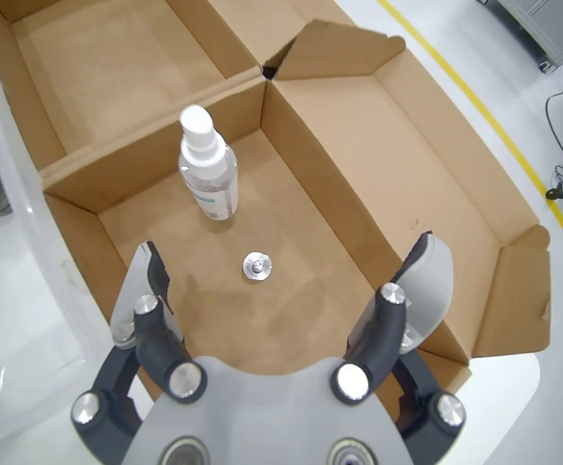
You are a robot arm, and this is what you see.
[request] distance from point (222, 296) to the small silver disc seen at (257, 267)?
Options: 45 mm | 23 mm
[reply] 45 mm
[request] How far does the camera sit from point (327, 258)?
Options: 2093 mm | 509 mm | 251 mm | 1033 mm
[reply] 251 mm
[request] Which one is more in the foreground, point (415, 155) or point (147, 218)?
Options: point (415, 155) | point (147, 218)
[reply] point (147, 218)
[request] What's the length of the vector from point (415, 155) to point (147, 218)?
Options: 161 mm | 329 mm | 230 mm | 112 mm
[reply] 329 mm
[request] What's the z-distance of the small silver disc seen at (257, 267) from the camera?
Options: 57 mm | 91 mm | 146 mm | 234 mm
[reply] 234 mm
